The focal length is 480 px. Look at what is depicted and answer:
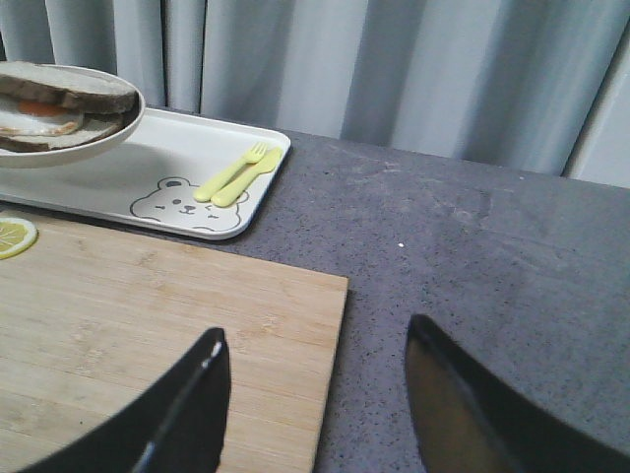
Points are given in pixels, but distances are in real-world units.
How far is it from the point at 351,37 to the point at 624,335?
471mm

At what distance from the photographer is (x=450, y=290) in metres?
0.451

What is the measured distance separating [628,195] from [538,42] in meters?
0.239

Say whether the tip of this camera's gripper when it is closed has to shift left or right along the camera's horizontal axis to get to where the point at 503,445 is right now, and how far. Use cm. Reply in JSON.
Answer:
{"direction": "right", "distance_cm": 2.2}

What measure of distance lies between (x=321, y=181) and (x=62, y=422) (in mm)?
391

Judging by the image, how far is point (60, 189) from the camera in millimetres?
509

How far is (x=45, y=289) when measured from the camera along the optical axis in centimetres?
37.2

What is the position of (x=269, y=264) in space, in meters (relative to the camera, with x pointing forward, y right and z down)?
(0.424, -0.037, 0.034)

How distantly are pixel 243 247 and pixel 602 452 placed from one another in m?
0.420

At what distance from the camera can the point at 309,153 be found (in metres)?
0.667

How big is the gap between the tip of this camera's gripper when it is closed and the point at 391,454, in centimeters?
22.5

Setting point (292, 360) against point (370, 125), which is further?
point (370, 125)

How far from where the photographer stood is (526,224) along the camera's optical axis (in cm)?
56.7

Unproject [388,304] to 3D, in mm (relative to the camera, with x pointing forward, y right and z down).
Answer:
(425, 67, 69)

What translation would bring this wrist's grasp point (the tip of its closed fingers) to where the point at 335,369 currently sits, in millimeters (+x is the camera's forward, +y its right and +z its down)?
(240, 14, 73)

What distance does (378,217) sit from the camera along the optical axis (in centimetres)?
54.7

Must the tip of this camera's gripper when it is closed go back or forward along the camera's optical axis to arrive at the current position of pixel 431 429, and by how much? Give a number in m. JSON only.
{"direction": "back", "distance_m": 0.022}

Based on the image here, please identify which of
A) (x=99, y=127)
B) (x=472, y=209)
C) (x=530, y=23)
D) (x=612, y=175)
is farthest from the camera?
(x=612, y=175)

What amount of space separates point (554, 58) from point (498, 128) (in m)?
0.114

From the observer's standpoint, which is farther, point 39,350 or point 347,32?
point 347,32

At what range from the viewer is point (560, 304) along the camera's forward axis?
45.0 centimetres

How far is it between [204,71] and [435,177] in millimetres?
369

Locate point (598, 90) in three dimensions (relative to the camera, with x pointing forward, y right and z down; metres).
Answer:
(0.658, 0.386, -0.181)

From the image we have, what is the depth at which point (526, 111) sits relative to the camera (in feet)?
2.308

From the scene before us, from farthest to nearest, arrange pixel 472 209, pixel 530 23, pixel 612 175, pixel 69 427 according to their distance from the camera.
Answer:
pixel 612 175 → pixel 530 23 → pixel 472 209 → pixel 69 427

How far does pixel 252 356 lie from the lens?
33.8cm
